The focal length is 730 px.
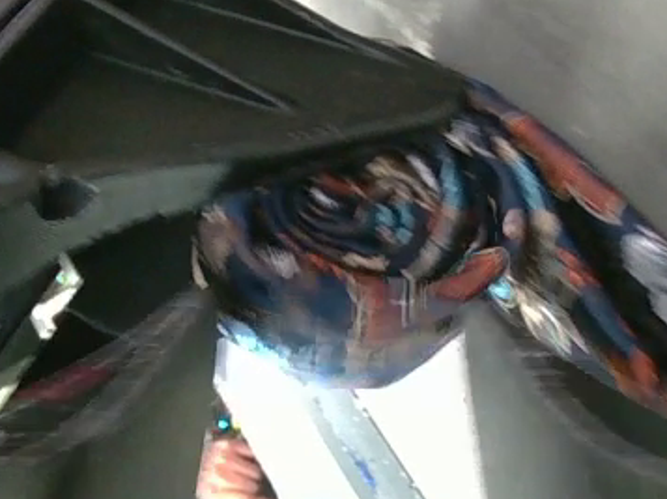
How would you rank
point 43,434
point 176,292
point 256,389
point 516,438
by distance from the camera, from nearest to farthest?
point 43,434 < point 516,438 < point 176,292 < point 256,389

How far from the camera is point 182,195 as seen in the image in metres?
0.13

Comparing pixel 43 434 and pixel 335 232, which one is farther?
pixel 335 232

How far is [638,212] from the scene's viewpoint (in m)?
0.13

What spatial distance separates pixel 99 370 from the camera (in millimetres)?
99

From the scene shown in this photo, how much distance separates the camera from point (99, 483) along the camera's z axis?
0.08m

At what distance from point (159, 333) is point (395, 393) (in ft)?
0.67

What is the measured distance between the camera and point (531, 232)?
0.14m

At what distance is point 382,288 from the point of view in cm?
13.1

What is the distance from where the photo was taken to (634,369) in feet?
0.42

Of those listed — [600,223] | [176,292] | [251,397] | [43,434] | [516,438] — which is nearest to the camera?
[43,434]

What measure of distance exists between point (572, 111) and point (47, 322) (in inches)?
5.00

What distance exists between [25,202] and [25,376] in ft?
0.22

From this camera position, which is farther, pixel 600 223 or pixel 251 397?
pixel 251 397

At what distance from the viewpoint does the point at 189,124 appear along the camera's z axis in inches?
5.45

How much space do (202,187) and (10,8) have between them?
55 mm

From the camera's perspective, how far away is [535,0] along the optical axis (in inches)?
4.90

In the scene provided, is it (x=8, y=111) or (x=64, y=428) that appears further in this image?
(x=8, y=111)

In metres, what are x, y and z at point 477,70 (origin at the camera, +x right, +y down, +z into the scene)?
(0.030, -0.037, 0.149)

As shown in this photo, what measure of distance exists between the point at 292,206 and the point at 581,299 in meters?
0.06

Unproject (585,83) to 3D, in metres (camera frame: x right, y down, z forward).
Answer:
(0.044, -0.029, 0.123)

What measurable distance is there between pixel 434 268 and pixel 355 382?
2.6 cm

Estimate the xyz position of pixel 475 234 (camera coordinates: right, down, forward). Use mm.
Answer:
(27, -3, 139)
